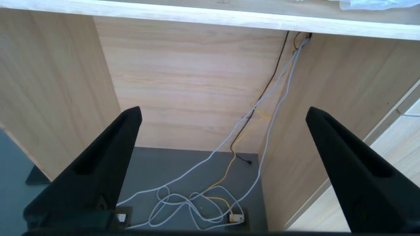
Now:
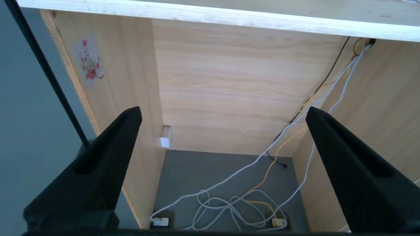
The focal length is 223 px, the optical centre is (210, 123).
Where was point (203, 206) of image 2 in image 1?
[161, 202]
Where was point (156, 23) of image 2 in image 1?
[98, 20]
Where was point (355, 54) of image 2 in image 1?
[295, 48]
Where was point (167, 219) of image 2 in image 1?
[124, 215]
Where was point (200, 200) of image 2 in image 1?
[159, 196]
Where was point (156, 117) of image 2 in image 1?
[110, 112]
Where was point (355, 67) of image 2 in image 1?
[296, 61]
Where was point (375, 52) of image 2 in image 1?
[311, 45]
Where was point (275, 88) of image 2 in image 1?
[227, 84]
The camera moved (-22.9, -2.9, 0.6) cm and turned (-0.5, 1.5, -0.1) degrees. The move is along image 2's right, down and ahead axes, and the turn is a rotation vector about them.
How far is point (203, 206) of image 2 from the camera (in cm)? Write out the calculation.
In image 1: (161, 202)
Lens distortion: small
Corrected for the turn = (161, 202) rotated by (0.5, -1.5, 0.1) degrees = (155, 200)
Parallax in x = 155 - 203 = -48 px
Pixels from centre = 155 - 210 = -55 px
Depth = (focal length × move right - pixels from centre × move ahead) / parallax = (223 × (-22.9) - (-55) × 0.6) / (-48) = (-5106.7 - (-33)) / (-48) = -5073.7 / (-48) = 105.7 cm
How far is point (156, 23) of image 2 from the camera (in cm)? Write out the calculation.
In image 1: (98, 20)
Lens distortion: small
Corrected for the turn = (98, 20) rotated by (0.5, -1.5, 0.1) degrees = (90, 16)
Parallax in x = 90 - 156 = -66 px
Pixels from centre = 90 - 210 = -120 px
Depth = (focal length × move right - pixels from centre × move ahead) / parallax = (223 × (-22.9) - (-120) × 0.6) / (-66) = (-5106.7 - (-72)) / (-66) = -5034.7 / (-66) = 76.3 cm
